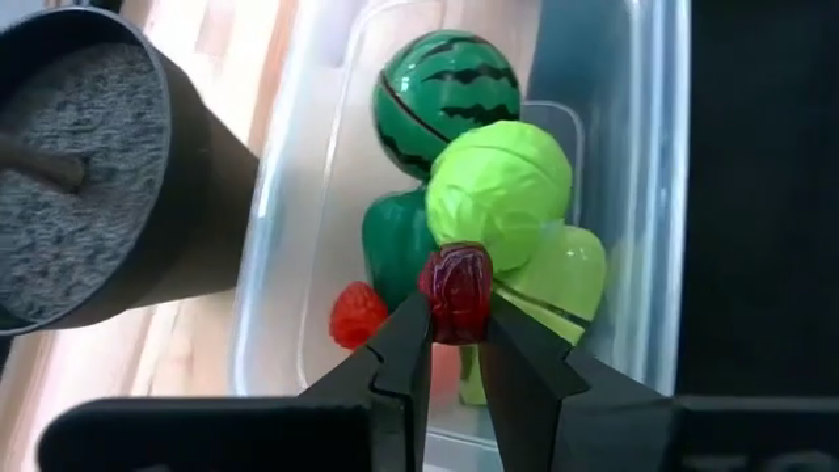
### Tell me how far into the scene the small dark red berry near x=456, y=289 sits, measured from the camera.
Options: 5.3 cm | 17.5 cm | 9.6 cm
9.6 cm

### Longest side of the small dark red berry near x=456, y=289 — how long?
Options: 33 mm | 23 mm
23 mm

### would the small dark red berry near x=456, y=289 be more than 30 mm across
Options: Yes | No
No

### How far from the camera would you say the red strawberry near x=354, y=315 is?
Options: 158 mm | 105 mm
158 mm

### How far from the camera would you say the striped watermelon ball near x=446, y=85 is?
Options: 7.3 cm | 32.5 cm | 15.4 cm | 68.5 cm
15.4 cm

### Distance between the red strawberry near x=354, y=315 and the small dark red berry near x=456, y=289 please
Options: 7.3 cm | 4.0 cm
7.3 cm

